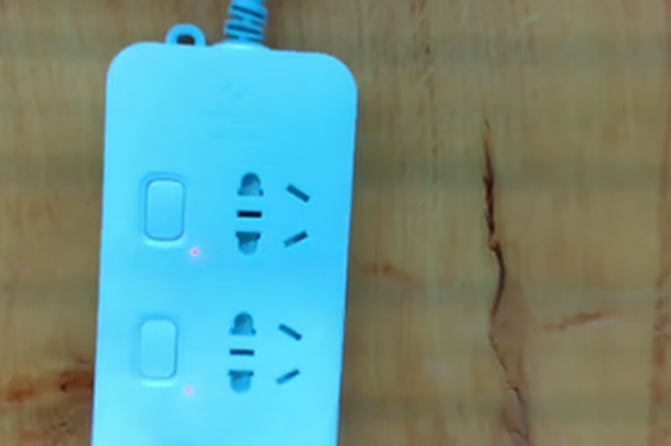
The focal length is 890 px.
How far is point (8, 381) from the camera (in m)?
0.295
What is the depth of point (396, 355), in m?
0.303
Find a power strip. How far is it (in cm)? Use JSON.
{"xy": [229, 175], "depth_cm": 26.5}
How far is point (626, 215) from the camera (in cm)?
30.2
